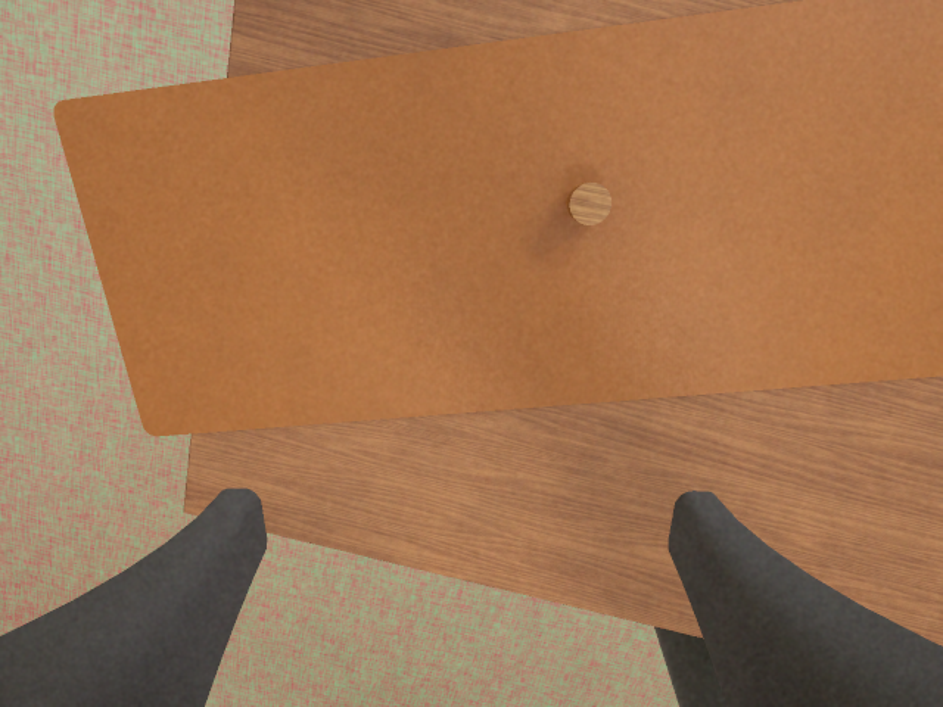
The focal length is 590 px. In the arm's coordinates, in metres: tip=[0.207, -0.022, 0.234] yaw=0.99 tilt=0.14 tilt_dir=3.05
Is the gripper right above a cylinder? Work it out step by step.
Cylinder: pixel (588, 202)
Going straight down, the gripper lands at: (500, 260)
Offset right in the image: about 0.053 m
Offset up in the image: about 0.038 m
Image right, in the arm's axes = (cos(yaw), sin(yaw)) = (cos(0.99), sin(0.99)) = (0.549, 0.836)
Image up, in the arm's axes = (-sin(yaw), cos(yaw)) = (-0.836, 0.549)
Move = offset right * image right + offset up * image up = 0.053 * (0.549, 0.836) + 0.038 * (-0.836, 0.549) = (-0.003, 0.065) m
New position = tip + move = (0.207, -0.022) + (-0.003, 0.065) = (0.204, 0.043) m
Distance to move = sqrt((-0.003)^2 + 0.065^2) = 0.065 m
Lined up (within 0.02 m)? 0.065 >= 0.02, so no
